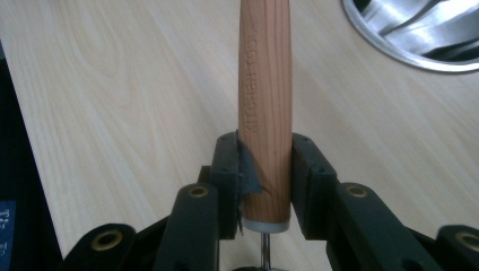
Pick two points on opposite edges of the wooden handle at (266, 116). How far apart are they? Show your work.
Physical span ≈ 1.9 cm
Opposite edges: (240, 116), (290, 116)
Apparent span = 290 − 240 = 50 px
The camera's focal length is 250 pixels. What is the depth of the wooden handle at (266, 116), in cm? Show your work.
Depth = focal length × physical span ÷ apparent span = 250 × 1.9 ÷ 50 = 9.5 cm
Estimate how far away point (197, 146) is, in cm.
15.9
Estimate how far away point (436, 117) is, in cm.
17.4
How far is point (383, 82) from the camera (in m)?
0.184
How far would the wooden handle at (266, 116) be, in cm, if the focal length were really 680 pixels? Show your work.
Depth = focal length × physical span ÷ apparent span = 680 × 1.9 ÷ 50 = 25.8 cm
